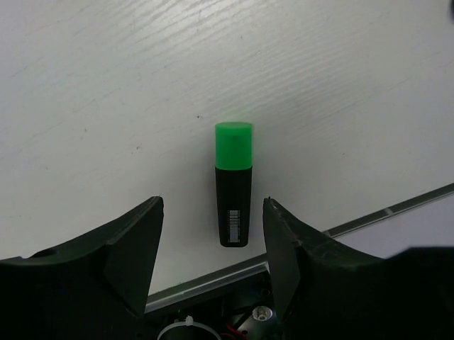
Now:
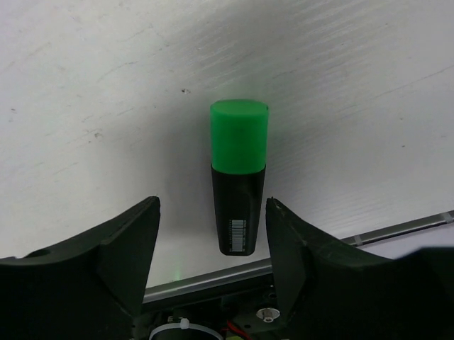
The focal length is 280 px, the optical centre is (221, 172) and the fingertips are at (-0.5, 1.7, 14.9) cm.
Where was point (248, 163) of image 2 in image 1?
[240, 161]
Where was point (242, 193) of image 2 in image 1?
[236, 186]
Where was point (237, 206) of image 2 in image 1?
[233, 198]
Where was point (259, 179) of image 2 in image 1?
[248, 175]
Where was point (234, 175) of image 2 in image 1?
[231, 171]
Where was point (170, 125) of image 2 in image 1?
[188, 140]
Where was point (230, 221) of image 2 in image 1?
[228, 211]
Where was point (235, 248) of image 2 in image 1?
[232, 238]
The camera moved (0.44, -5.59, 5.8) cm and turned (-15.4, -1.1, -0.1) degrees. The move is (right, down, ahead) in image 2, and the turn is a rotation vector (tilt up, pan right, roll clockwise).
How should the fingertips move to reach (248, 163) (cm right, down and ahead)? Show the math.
Match in image 1: (240, 161)
Lens distortion: small
With the camera's turn undone = (240, 161) rotated by (15.4, 1.1, 0.1) degrees = (247, 83)
Shift in y = 83 − 163 = -80 px
Pixels from centre = 83 − 172 = -89 px
Depth = (focal length × move down − pixels from centre × move ahead) / shift = (280 × (-5.59) − (-89) × 5.8) / (-80) = (-1565.2 − (-516.2)) / (-80) = -1049 / (-80) = 13.1 cm
Right of the camera = (x − centre x) × depth / focal length = (248 − 221) × 13.1 / 280 = 1.3 cm
Down from the camera = (y − centre y) × depth / focal length = (163 − 172) × 13.1 / 280 = -0.4 cm
Offset = (right, down, depth) − fingertips = (1.3, -0.4, 13.1) − (-0.5, 1.7, 14.9) = (1.8, -2.1, -1.8) cm
Would the fingertips close on that exact spot? no
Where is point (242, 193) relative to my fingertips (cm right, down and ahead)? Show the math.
Match in image 1: (236, 186)
Lens distortion: small
With the camera's turn undone = (236, 186) rotated by (15.4, 1.1, 0.1) degrees = (242, 110)
Shift in y = 110 − 193 = -83 px
Pixels from centre = 110 − 172 = -62 px
Depth = (focal length × move down − pixels from centre × move ahead) / shift = (280 × (-5.59) − (-62) × 5.8) / (-83) = (-1565.2 − (-359.6)) / (-83) = -1205.6 / (-83) = 14.5 cm
Right of the camera = (x − centre x) × depth / focal length = (242 − 221) × 14.5 / 280 = 1.1 cm
Down from the camera = (y − centre y) × depth / focal length = (193 − 172) × 14.5 / 280 = 1.1 cm
Offset = (right, down, depth) − fingertips = (1.1, 1.1, 14.5) − (-0.5, 1.7, 14.9) = (1.6, -0.6, -0.4) cm
Would the fingertips close on that exact spot? yes
